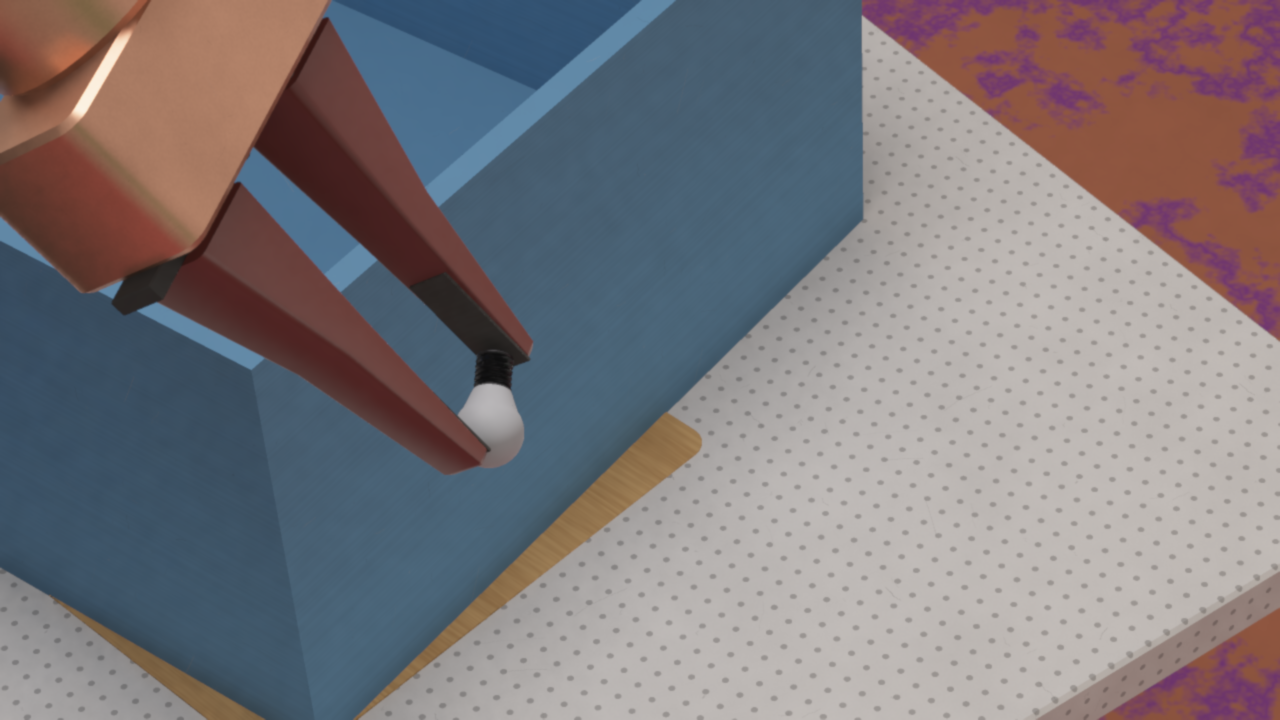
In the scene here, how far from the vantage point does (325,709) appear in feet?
4.517

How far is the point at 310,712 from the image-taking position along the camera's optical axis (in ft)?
4.500

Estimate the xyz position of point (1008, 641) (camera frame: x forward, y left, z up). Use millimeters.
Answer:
(1413, -155, -118)

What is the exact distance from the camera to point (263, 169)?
1656 millimetres

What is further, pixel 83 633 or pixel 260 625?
pixel 83 633

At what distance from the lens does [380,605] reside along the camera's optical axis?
4.528 ft

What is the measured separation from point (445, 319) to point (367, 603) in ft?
1.187

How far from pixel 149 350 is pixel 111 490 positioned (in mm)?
109

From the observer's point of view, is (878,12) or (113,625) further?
(878,12)

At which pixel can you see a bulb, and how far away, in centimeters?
(494, 408), 101.5 centimeters

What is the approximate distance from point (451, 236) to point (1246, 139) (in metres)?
2.035

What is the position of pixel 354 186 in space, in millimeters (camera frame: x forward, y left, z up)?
(999, 85, 52)

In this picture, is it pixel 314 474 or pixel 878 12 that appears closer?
pixel 314 474

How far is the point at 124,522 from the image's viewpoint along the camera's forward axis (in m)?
1.373

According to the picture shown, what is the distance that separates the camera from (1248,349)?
1.533 m

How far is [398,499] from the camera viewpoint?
4.458 ft

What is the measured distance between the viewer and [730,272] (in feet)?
4.985

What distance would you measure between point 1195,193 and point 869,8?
38.7 cm
